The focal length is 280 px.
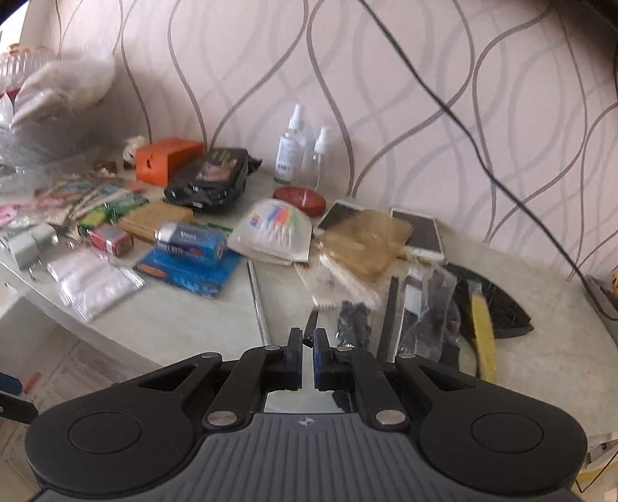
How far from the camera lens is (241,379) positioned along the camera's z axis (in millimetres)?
73

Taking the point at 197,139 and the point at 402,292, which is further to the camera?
the point at 197,139

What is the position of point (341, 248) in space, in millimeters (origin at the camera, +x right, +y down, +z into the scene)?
(36, -19, 291)

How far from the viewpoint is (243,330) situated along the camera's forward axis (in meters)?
0.197

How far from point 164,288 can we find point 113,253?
0.068 m

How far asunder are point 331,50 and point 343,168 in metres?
0.186

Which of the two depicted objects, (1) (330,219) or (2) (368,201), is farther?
(2) (368,201)

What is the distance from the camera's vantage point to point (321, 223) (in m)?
0.339

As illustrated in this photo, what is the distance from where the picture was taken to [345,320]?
20.8 cm

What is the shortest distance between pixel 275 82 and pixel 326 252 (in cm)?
28.1

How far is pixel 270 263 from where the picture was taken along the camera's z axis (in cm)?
26.3

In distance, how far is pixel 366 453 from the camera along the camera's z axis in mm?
46

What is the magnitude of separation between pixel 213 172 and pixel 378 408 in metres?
0.344

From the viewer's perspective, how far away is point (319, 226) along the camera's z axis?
332mm

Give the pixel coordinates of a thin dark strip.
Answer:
[311, 328]

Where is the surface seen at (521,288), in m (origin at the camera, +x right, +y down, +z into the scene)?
(0.324, 0.032, 0.345)

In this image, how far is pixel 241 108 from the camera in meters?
0.394

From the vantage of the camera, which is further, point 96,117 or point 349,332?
point 96,117
